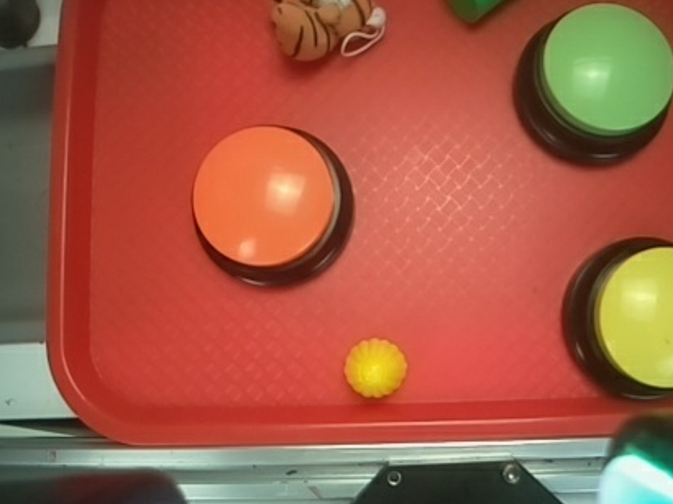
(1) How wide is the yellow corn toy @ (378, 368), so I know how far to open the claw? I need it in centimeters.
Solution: 3.3 centimeters
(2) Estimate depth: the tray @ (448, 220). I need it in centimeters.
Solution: 30.3 centimeters
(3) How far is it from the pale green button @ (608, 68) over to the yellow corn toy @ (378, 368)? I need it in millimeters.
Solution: 196 millimeters
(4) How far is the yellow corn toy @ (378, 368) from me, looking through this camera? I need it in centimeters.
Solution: 28.2 centimeters
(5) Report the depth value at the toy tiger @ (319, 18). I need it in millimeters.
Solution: 285 millimeters
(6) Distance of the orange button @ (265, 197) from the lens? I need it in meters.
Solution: 0.273 meters
